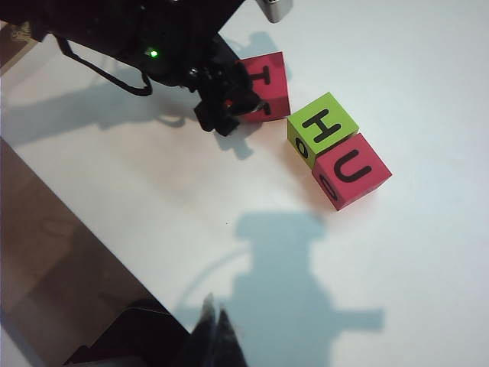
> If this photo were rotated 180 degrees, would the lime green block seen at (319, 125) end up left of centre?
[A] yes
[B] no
A
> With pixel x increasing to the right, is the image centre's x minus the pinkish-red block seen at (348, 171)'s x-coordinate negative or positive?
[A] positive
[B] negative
B
